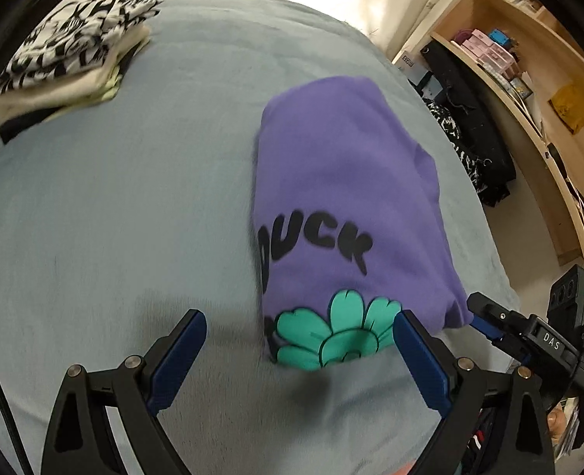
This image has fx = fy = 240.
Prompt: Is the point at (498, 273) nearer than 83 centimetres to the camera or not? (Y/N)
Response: Y

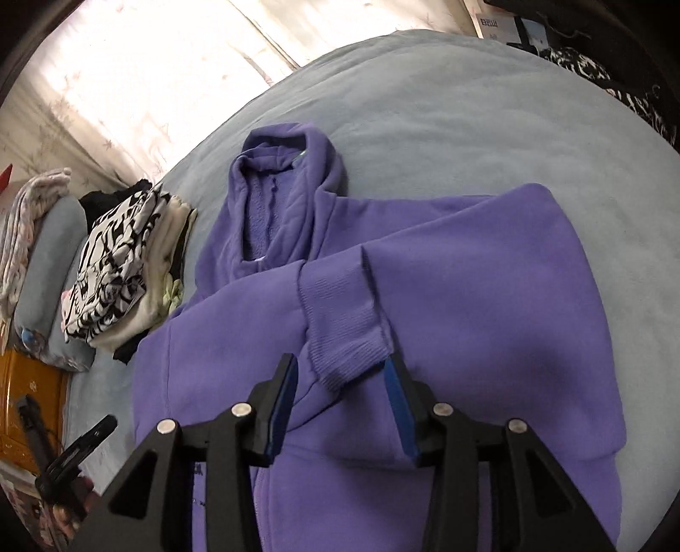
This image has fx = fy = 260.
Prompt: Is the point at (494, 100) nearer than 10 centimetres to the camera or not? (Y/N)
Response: N

